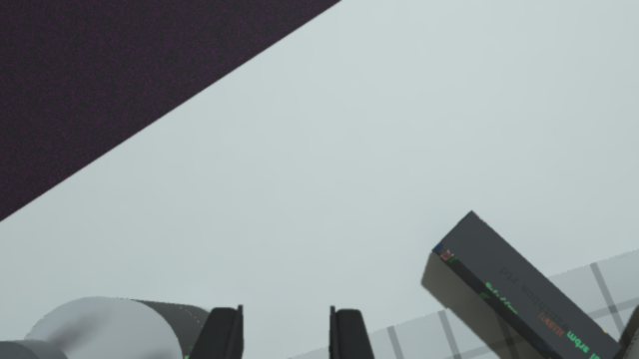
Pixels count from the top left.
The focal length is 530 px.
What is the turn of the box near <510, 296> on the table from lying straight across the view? 46 deg
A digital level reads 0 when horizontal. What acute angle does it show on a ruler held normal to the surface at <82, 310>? 26 deg
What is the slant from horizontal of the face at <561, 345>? 0 deg
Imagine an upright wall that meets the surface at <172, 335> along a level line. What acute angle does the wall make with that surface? 0 deg
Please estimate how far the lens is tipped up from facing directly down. 15 deg
